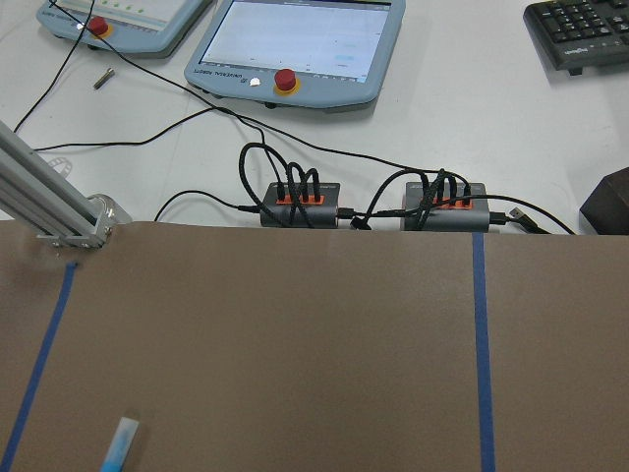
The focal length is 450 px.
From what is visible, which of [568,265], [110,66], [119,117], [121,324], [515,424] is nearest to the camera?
[515,424]

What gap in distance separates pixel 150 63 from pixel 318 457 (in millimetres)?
664

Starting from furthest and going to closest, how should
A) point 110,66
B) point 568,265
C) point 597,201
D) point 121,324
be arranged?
point 110,66 → point 597,201 → point 121,324 → point 568,265

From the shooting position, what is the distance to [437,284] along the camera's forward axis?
41.1 cm

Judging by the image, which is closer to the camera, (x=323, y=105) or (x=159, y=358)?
(x=159, y=358)

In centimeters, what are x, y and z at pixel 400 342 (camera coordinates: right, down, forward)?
(7.4, 9.4, 39.2)

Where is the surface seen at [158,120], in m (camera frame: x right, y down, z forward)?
(-0.239, -0.174, 0.695)

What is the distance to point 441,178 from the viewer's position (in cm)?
47.7

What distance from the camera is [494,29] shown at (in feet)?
2.240

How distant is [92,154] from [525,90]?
632 millimetres

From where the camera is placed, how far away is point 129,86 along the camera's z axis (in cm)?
73.7

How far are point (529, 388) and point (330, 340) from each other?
0.165 meters

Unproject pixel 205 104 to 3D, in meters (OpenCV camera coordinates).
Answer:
(-0.166, -0.198, 0.693)

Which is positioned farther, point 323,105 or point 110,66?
point 110,66

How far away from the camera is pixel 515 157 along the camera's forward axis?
58.0 centimetres

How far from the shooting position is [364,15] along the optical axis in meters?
0.686

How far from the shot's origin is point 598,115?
0.592 metres

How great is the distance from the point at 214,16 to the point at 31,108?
33.7 centimetres

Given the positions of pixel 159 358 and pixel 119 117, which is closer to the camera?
pixel 159 358

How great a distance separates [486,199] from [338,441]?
1.042 feet

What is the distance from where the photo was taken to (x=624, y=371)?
1.176ft

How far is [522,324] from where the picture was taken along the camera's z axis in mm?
385

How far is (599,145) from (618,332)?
0.300m
